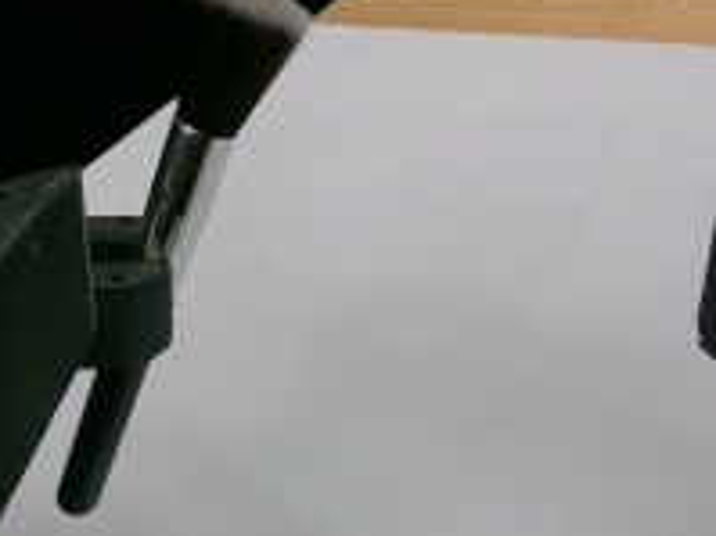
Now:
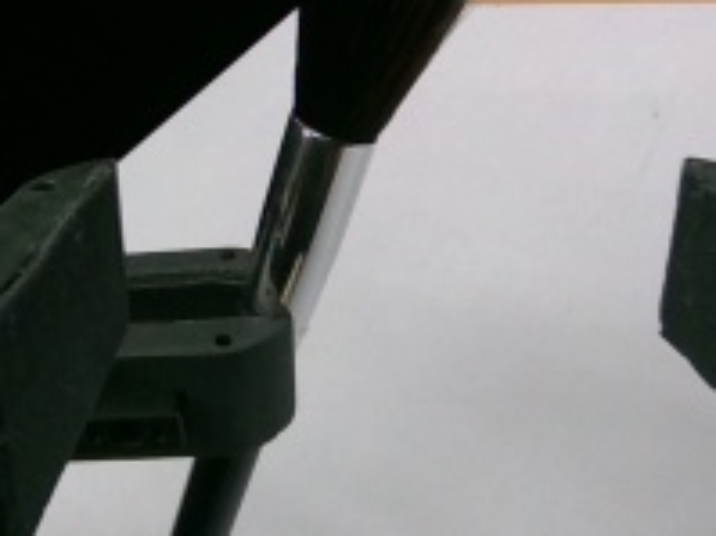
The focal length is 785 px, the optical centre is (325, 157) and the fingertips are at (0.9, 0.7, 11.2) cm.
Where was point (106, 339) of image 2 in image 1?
[67, 351]
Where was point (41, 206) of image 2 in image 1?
out of view
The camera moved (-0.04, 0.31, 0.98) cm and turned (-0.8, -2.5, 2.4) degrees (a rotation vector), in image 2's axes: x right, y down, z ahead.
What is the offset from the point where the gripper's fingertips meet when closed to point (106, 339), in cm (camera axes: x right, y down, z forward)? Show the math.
In image 1: (67, 351)
Lens distortion: small
Corrected for the turn = (67, 351) rotated by (0.8, 2.5, -2.4) degrees = (113, 347)
Disparity in y = 347 - 339 = 8 px, too small to triangulate
Estimated depth ≈ 9.3 cm
Right of the camera = (x - centre x) × depth / focal length = (106 - 325) × 9.3 / 785 = -2.6 cm
Down from the camera = (y - centre y) × depth / focal length = (339 - 157) × 9.3 / 785 = 2.2 cm
Offset = (right, down, depth) - fingertips = (-2.6, 2.2, 9.3) - (0.9, 0.7, 11.2) = (-3.5, 1.5, -1.9) cm
Between the fingers? maybe
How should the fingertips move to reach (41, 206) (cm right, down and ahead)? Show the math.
In image 1: out of view, so can't triangulate
Estimated depth ≈ 8.8 cm
Right of the camera = (x - centre x) × depth / focal length = (41 - 325) × 8.8 / 785 = -3.2 cm
Down from the camera = (y - centre y) × depth / focal length = (206 - 157) × 8.8 / 785 = 0.5 cm
Offset = (right, down, depth) - fingertips = (-3.2, 0.5, 8.8) - (0.9, 0.7, 11.2) = (-4.1, -0.2, -2.4) cm
Between the fingers? maybe
